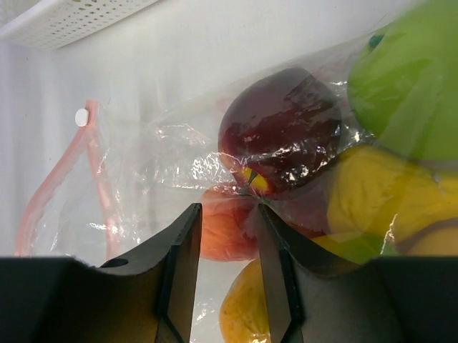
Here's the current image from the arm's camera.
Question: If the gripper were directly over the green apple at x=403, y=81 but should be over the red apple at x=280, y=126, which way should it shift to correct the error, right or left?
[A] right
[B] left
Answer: B

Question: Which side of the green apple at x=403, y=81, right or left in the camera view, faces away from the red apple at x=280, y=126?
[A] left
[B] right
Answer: B

